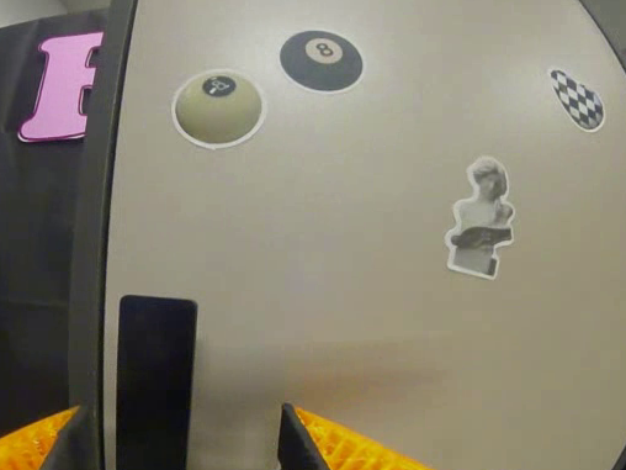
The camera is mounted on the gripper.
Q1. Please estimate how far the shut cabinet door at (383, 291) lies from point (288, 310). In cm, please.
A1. Looks like 4.1 centimetres.

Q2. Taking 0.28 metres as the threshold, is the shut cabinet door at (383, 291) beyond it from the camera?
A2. no

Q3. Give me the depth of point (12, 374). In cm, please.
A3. Point (12, 374) sits about 51.4 centimetres away.

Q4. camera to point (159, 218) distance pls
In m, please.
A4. Depth: 0.153 metres.

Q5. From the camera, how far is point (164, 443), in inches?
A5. 5.5 inches or so.

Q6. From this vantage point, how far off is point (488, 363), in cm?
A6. Point (488, 363) sits about 16.7 centimetres away.

